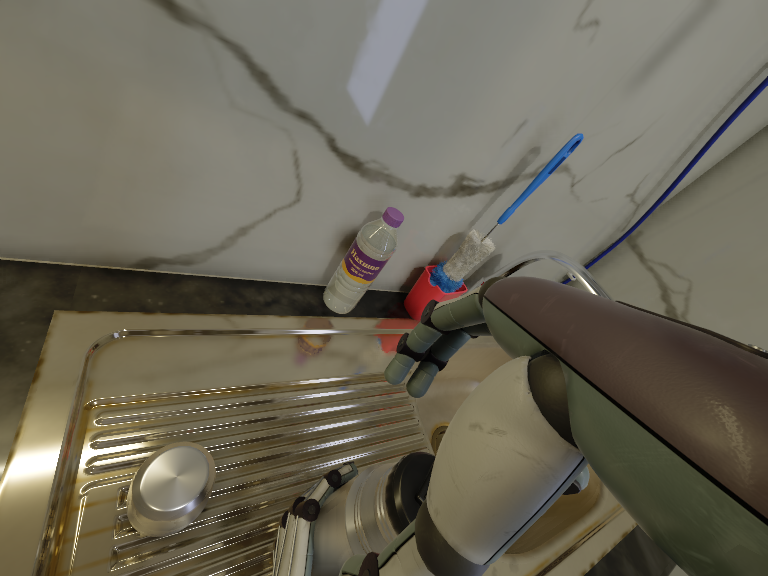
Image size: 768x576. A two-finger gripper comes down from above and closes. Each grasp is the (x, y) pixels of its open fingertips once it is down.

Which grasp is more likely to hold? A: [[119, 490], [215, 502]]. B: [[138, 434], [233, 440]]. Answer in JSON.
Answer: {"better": "A", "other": "slips"}

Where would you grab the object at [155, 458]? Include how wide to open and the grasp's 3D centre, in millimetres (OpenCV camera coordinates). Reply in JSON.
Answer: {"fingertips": [[117, 487], [223, 488]], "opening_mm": 84, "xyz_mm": [-192, 182, 289]}

